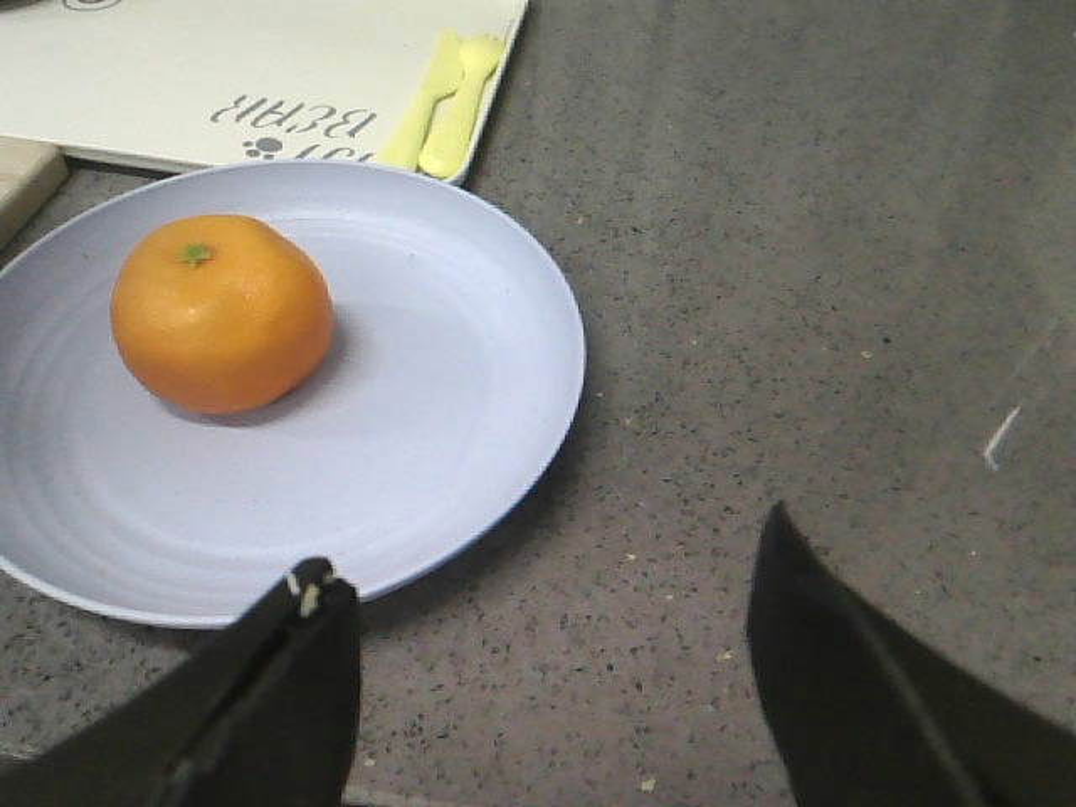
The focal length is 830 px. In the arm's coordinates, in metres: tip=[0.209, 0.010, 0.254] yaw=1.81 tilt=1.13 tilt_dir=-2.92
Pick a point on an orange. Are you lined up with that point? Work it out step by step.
Orange: at (222, 306)
Where the gripper would land if lowered straight down: below the image
Error right in the image ≈ -0.105 m
Error up in the image ≈ 0.155 m
Image right, in the arm's axes = (cos(yaw), sin(yaw)) = (cos(1.81), sin(1.81)) = (-0.237, 0.972)
Image up, in the arm's axes = (-sin(yaw), cos(yaw)) = (-0.972, -0.237)
Move = error right · image right + error up · image up = -0.105 · (-0.237, 0.972) + 0.155 · (-0.972, -0.237) = (-0.126, -0.139) m
Target = tip + move = (0.209, 0.010) + (-0.126, -0.139) = (0.083, -0.129) m
Length of the move = √((-0.126)² + (-0.139)²) = 0.188 m
Lined up (within 0.02 m)? 0.188 ≥ 0.02, so no
